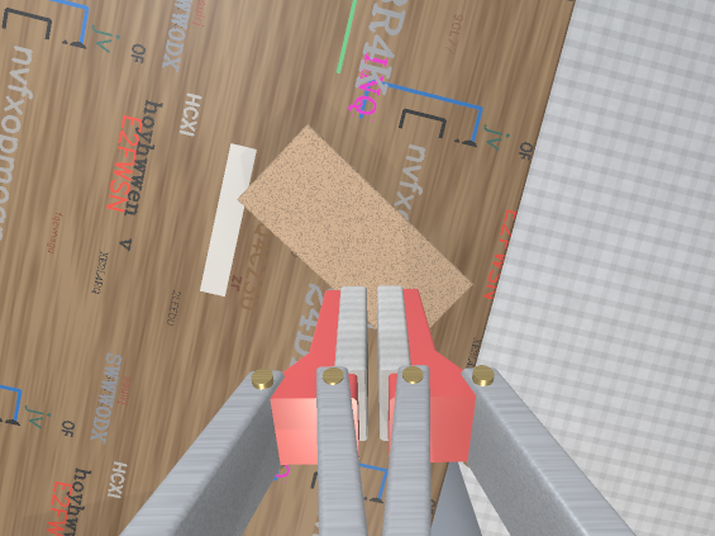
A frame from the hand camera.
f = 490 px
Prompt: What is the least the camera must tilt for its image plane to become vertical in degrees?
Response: About 79°.

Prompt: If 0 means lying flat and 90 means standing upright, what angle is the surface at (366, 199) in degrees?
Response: About 0°.

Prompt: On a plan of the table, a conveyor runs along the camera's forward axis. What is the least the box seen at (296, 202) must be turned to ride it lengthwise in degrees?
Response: About 50°.

